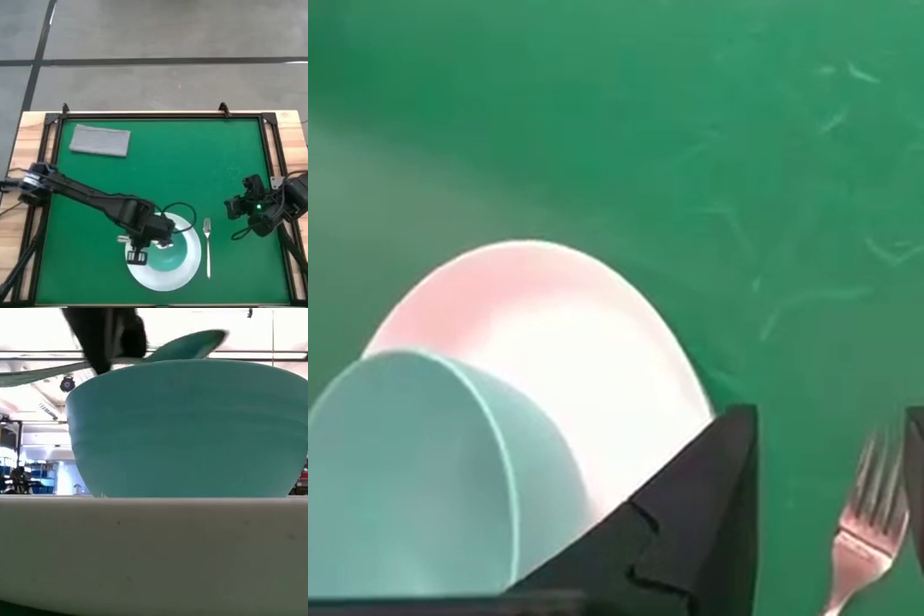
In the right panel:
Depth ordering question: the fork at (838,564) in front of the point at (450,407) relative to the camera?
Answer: Yep.
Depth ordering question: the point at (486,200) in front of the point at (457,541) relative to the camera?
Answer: Nope.
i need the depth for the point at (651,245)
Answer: 34.0 centimetres.
